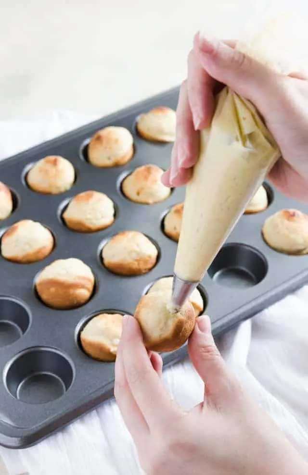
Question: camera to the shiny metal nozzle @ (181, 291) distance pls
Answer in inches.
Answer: Around 23.2 in

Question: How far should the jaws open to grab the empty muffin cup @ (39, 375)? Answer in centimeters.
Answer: Around 5.1 cm

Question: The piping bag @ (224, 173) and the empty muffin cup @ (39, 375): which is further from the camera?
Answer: The empty muffin cup

